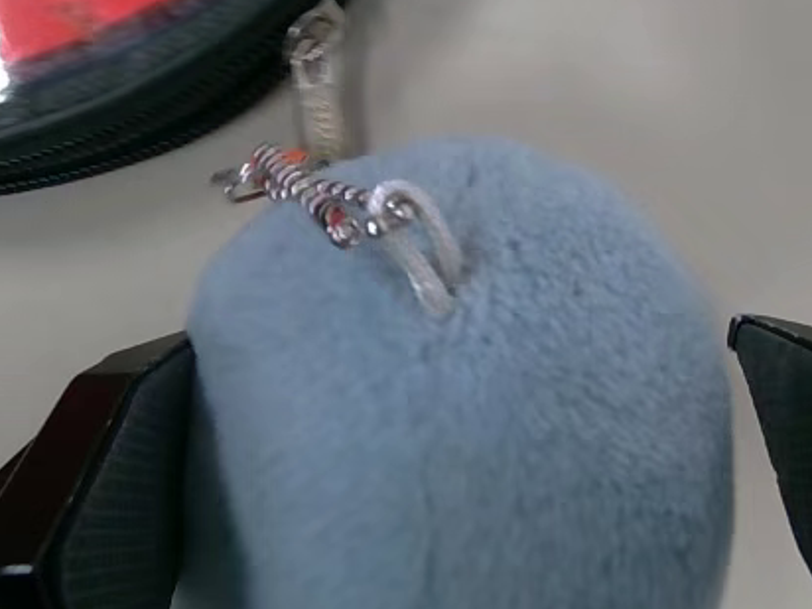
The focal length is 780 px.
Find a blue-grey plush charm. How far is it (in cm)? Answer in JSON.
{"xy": [448, 479], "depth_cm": 7.2}
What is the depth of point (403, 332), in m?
0.077
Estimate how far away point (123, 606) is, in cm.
6.8
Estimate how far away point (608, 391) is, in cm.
7.8
